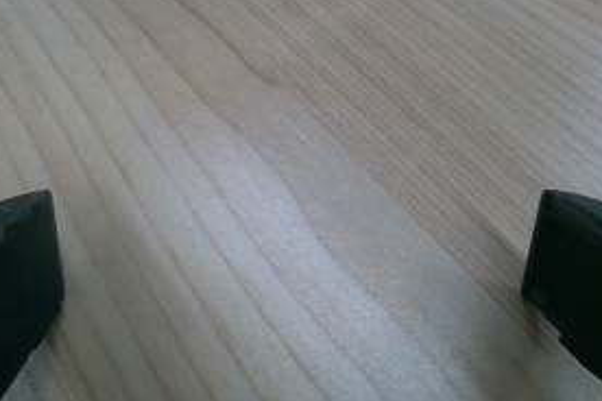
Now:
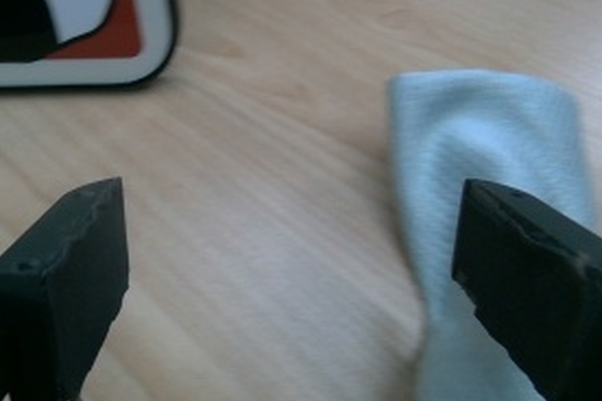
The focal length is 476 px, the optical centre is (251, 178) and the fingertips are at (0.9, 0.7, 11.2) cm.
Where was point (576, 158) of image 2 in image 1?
out of view
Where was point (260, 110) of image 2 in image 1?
[556, 11]
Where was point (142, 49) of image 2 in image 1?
out of view
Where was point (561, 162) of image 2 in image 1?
out of view
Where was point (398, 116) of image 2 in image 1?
out of view
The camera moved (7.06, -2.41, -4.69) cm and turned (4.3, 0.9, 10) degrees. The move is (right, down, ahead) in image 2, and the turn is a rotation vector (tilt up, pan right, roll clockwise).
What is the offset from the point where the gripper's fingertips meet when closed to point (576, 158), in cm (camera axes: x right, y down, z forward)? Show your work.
Same point in image 1: out of view, so can't triangulate
Estimated depth ≈ 13.6 cm
Right of the camera = (x - centre x) * depth / focal length = (576 - 251) * 13.6 / 476 = 9.3 cm
Down from the camera = (y - centre y) * depth / focal length = (158 - 178) * 13.6 / 476 = -0.6 cm
From the fingertips = (right, down, depth) - fingertips = (9.3, -0.6, 13.6) - (0.9, 0.7, 11.2) = (8.4, -1.3, 2.4) cm
Would closing now pinch that exact spot? no
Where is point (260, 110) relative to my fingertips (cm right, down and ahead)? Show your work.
Same point in image 1: (556, 11)
Lens distortion: small
Corrected for the turn = (556, 11) rotated by (-4.3, -0.9, -10) degrees = (508, 4)
Shift in x = 508 - 260 = 248 px
Pixels from centre = 508 - 251 = 257 px
Depth = (focal length * move right - pixels from centre * move ahead) / shift = (476 * 7.06 - 257 * (-4.69)) / 248 = (3360.56 - (-1205.33)) / 248 = 4565.89 / 248 = 18.4 cm
Right of the camera = (x - centre x) * depth / focal length = (260 - 251) * 18.4 / 476 = 0.3 cm
Down from the camera = (y - centre y) * depth / focal length = (110 - 178) * 18.4 / 476 = -2.6 cm
From the fingertips = (right, down, depth) - fingertips = (0.3, -2.6, 18.4) - (0.9, 0.7, 11.2) = (-0.6, -3.3, 7.2) cm
Would closing now pinch that exact spot? no
